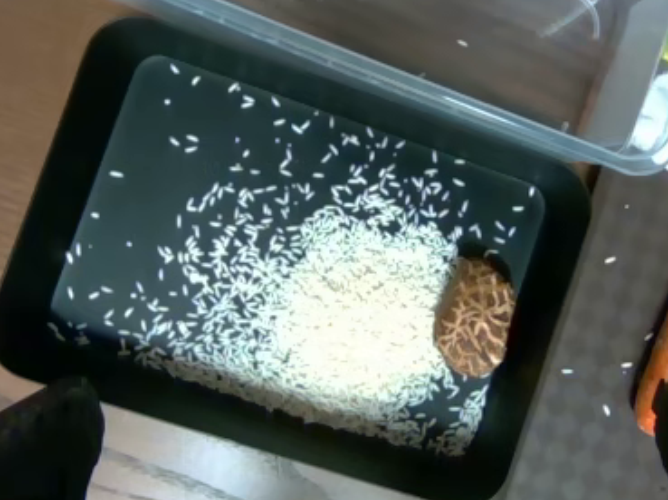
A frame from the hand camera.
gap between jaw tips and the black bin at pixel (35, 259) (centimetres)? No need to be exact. approx 27 cm
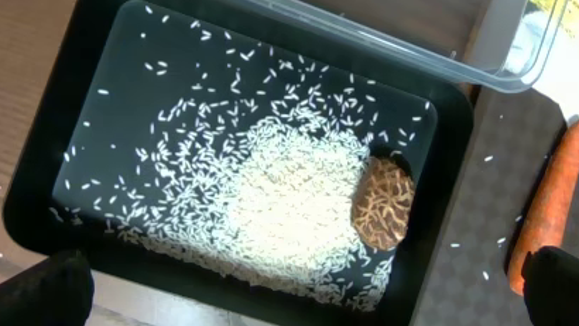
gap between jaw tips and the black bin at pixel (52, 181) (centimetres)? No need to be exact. approx 28 cm
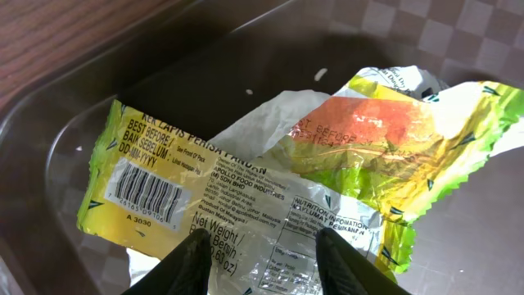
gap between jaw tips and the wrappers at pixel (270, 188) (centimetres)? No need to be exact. approx 2 cm
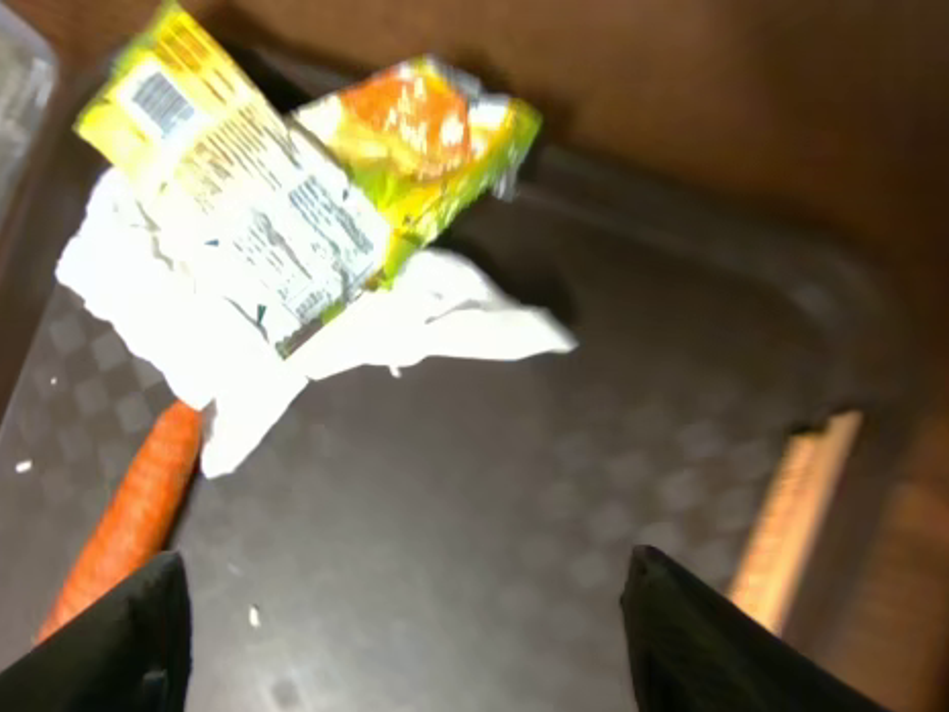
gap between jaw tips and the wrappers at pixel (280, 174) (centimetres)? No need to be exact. approx 15 cm
